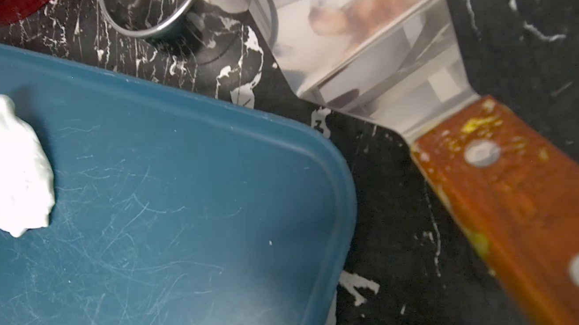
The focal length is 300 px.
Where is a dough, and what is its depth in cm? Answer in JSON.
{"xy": [19, 166], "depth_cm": 20.2}
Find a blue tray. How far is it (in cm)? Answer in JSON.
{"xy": [183, 261], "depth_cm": 15.7}
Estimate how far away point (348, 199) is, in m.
0.13
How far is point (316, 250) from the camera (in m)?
0.13
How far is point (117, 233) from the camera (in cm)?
17.6
